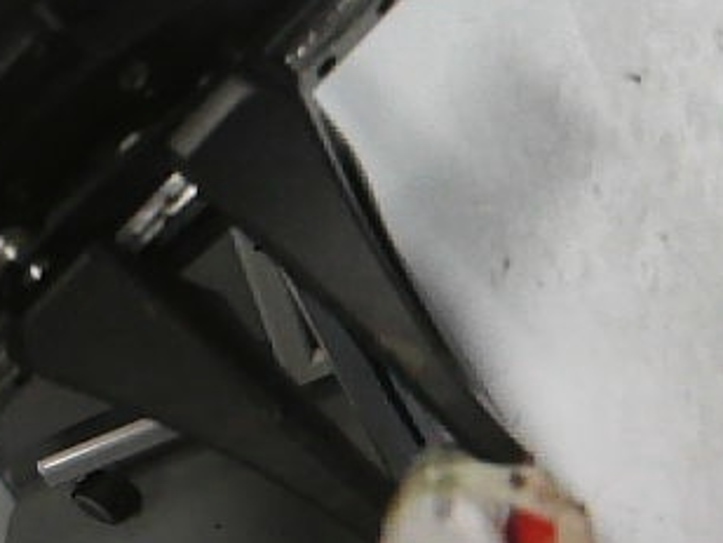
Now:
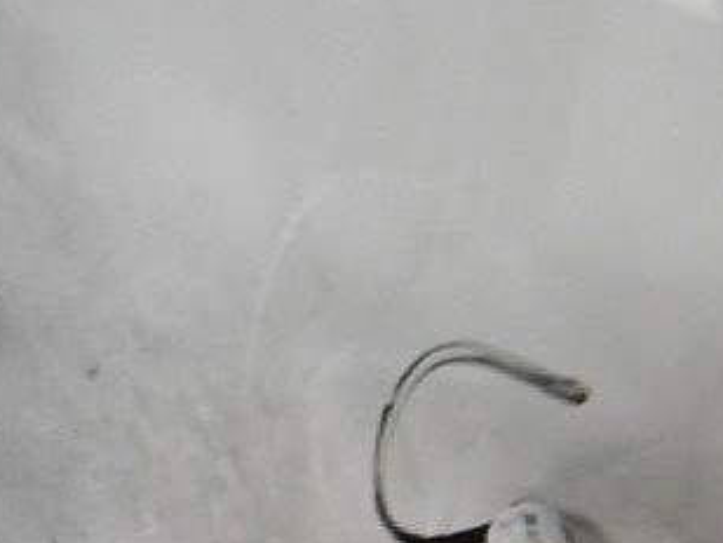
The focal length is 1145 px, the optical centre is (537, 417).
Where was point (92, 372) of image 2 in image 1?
[638, 76]
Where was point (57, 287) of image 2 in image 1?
out of view
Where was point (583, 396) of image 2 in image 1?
out of view
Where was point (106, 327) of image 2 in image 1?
[680, 25]
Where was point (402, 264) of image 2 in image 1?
out of view
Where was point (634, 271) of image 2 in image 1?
out of view
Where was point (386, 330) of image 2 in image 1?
out of view
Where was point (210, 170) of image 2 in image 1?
out of view
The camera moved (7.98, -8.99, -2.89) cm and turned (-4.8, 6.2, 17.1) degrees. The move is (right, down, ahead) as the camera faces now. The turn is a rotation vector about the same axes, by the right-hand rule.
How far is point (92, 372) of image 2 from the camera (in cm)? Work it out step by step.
Same point in image 1: (638, 76)
Lens distortion: small
Without the rotation = (638, 76) rotated by (4.8, -6.2, -17.1) degrees = (394, -27)
Disparity in y = -27 - 372 = -399 px
Pixels from centre = -27 - 417 = -444 px
Depth = (focal length · move down - pixels from centre · move ahead) / disparity = (1145 · (-8.99) - (-444) · (-2.89)) / (-399) = (-10293.55 - 1283.16) / (-399) = -11576.71 / (-399) = 29.0 cm
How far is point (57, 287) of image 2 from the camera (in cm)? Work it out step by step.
Same point in image 1: out of view, so can't triangulate
Depth ≈ 29.2 cm
